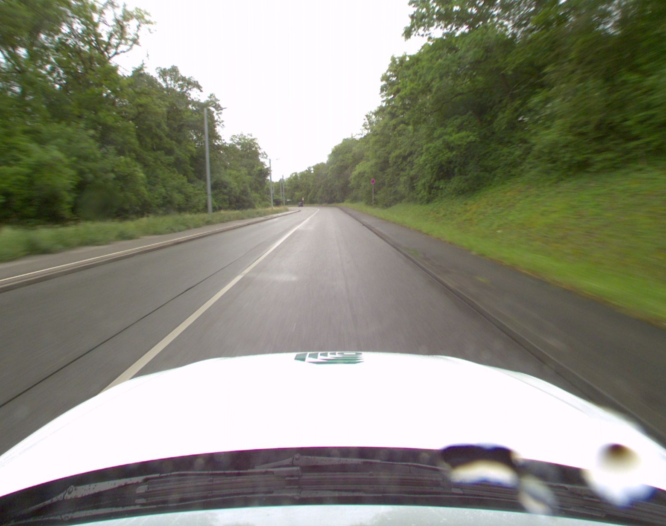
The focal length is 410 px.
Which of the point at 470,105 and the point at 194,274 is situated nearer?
the point at 194,274

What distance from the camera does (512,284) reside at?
6431mm

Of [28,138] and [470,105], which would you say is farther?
[470,105]

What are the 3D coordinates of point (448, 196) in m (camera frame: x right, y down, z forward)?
(7.18, -4.15, 25.67)

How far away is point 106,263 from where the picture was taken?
34.7 ft

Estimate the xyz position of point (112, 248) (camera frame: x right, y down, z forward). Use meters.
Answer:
(-7.26, -0.52, 13.50)

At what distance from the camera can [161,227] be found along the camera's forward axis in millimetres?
19293

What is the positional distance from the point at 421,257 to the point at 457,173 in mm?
17844

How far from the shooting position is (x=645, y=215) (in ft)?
29.1

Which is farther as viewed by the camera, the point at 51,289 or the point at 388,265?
the point at 388,265

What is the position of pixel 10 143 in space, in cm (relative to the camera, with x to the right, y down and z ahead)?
(-1339, -487, 1626)

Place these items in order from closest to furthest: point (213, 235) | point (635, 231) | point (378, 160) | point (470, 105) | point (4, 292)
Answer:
point (4, 292), point (635, 231), point (213, 235), point (470, 105), point (378, 160)

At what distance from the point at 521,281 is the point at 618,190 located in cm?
746

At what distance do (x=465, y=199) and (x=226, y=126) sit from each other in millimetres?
53674

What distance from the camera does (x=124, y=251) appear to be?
12.3m

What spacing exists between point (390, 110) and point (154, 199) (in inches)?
868

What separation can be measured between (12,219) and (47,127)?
20.2 ft

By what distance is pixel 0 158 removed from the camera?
1580 cm

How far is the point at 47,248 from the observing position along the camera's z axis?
11.9 m

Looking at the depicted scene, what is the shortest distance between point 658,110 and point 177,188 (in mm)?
34068

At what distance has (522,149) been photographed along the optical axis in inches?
781

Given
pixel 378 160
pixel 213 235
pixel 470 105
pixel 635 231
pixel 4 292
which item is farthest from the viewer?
pixel 378 160

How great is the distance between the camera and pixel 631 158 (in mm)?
13148
